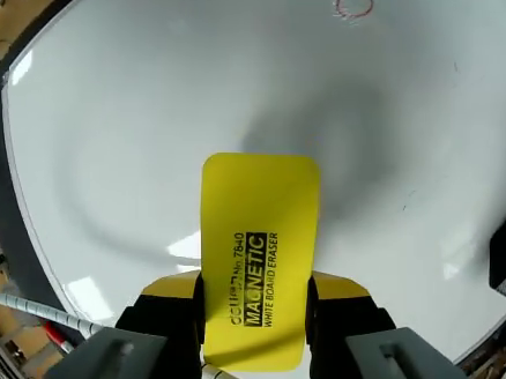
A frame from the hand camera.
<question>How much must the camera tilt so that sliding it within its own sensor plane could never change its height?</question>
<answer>8 degrees</answer>
